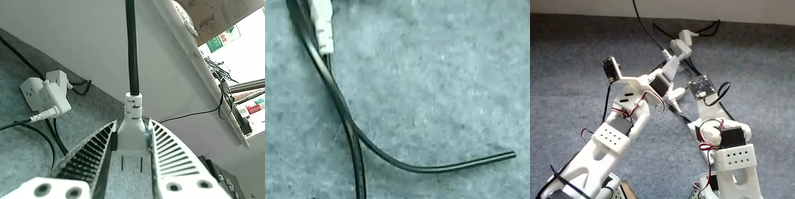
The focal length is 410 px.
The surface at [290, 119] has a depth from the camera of 209 millimeters.
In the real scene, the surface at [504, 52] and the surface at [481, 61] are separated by 14 millimeters, point to point.
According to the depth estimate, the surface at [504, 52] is 236 millimeters from the camera.
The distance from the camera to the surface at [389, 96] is 220 millimeters.
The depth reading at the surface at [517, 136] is 234 millimeters.
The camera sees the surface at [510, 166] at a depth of 232 millimeters.
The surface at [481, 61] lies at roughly 233 millimeters from the camera.
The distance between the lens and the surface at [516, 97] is 235 millimeters.
